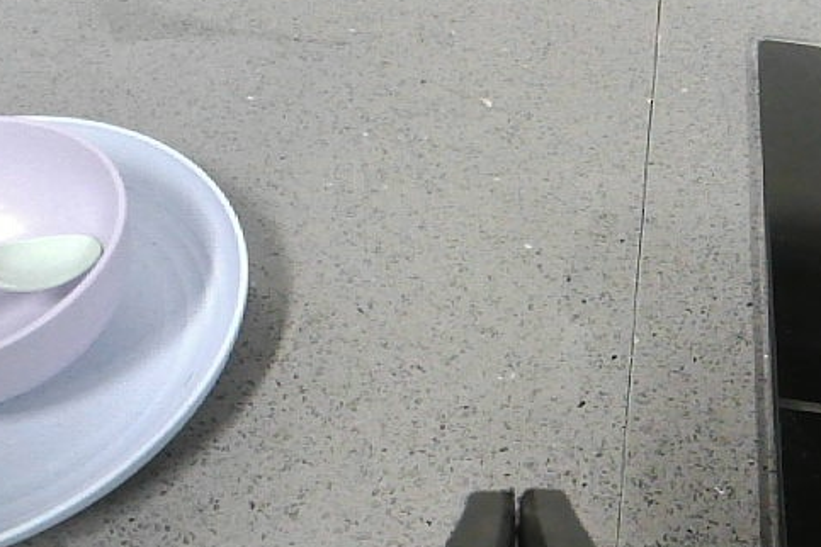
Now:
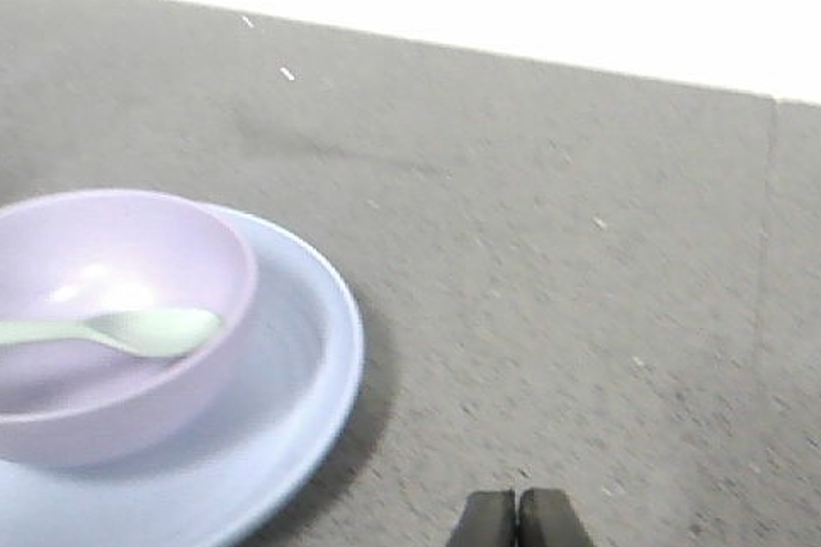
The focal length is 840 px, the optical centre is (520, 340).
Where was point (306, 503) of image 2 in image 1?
[210, 418]
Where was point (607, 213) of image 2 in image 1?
[493, 90]
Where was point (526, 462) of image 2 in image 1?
[422, 357]
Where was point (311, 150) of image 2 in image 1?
[179, 41]
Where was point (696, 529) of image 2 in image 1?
[582, 404]
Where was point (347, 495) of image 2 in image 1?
[250, 406]
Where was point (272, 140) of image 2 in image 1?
[136, 32]
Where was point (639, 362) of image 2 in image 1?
[528, 247]
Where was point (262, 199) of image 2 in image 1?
[132, 102]
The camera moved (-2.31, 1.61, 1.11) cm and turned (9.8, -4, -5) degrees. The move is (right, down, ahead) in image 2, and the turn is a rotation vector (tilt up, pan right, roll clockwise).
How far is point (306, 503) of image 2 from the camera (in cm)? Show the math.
Match in image 1: (210, 418)
Lens distortion: small
Without the rotation = (210, 418) rotated by (-9.8, 4, 5) degrees = (256, 538)
Shift in x = 256 - 306 = -50 px
Pixels from centre = 256 - 520 = -264 px
Depth = (focal length * move right - pixels from centre * move ahead) / shift = (840 * (-2.31) - (-264) * 1.11) / (-50) = (-1940.4 - (-293.04)) / (-50) = -1647.36 / (-50) = 32.9 cm
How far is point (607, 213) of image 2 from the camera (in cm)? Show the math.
Match in image 1: (493, 90)
Lens distortion: small
Without the rotation = (493, 90) rotated by (-9.8, 4, 5) degrees = (567, 241)
Shift in x = 567 - 607 = -40 px
Pixels from centre = 567 - 520 = 47 px
Depth = (focal length * move right - pixels from centre * move ahead) / shift = (840 * (-2.31) - 47 * 1.11) / (-40) = (-1940.4 - 52.17) / (-40) = -1992.57 / (-40) = 49.8 cm
